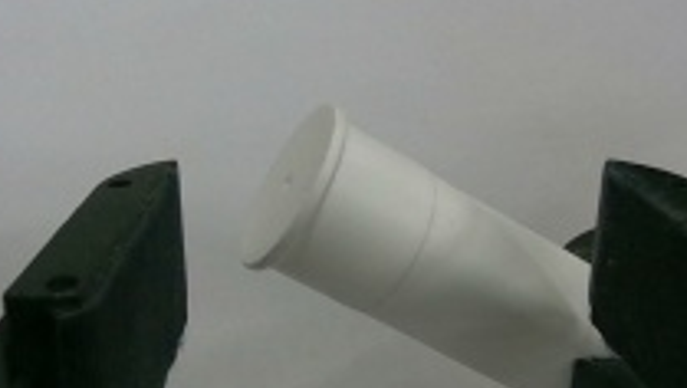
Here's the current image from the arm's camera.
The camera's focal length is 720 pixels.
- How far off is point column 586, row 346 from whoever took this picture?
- 11.6 centimeters
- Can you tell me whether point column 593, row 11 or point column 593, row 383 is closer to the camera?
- point column 593, row 383
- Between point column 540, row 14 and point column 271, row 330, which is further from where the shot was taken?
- point column 540, row 14
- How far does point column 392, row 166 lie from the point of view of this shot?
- 10.5 centimeters
